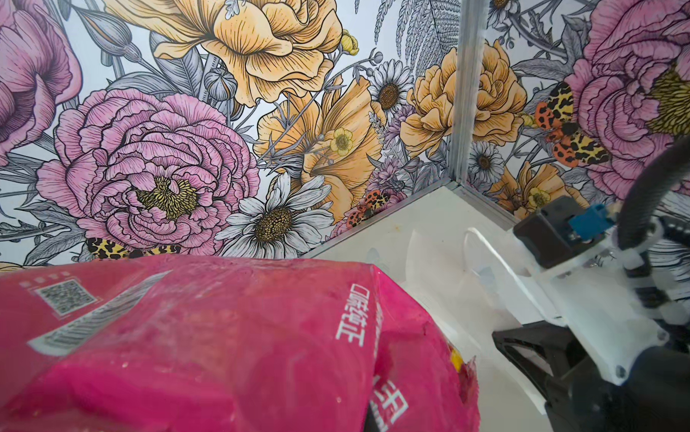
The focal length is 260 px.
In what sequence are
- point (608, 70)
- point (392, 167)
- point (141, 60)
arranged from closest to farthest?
point (141, 60)
point (608, 70)
point (392, 167)

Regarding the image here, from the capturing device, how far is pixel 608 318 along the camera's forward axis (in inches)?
5.89

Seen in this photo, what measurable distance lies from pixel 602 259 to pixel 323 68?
49.3 cm

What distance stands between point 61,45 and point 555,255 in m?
0.597

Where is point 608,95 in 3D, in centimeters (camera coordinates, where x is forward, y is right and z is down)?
(42.9, 43.1, -18.5)

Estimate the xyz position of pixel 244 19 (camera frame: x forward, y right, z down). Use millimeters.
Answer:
(407, -164, -298)

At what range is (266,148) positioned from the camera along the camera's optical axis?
0.531 metres

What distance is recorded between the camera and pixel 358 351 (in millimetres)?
81

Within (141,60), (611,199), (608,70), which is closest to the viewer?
(141,60)

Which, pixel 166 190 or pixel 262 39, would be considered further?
pixel 166 190

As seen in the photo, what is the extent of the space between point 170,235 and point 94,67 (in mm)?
301

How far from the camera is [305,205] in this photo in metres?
0.654

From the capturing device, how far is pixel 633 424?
0.140 m

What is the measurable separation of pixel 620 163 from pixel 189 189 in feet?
2.603

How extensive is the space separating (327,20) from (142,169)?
0.421m

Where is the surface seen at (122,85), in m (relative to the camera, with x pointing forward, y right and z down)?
(0.384, -0.346, -0.190)

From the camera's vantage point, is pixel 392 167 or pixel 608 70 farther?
pixel 392 167

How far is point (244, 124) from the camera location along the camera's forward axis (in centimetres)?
48.8

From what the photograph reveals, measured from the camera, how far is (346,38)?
0.486 m

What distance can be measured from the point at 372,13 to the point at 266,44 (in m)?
0.211

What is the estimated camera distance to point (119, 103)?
39.4cm

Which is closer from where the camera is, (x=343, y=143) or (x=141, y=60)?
(x=141, y=60)

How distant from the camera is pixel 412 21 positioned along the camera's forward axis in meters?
0.523
